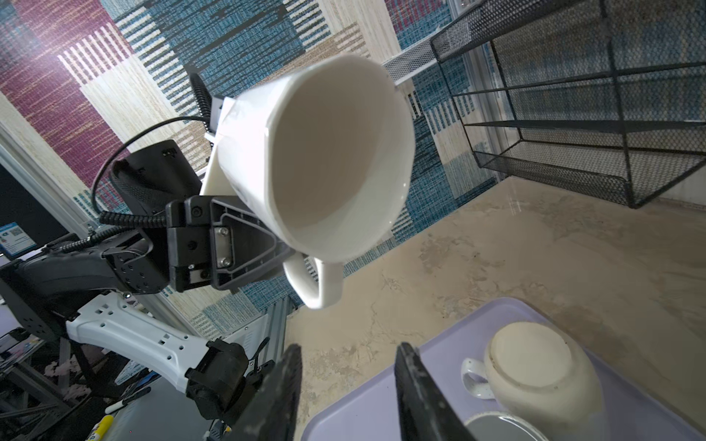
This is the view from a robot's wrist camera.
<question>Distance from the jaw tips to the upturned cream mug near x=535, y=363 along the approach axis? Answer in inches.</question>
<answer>3.1 in forward.</answer>
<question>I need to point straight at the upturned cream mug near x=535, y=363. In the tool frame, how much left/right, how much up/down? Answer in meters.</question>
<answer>The gripper should go 0.168 m to the right and 0.121 m down.</answer>
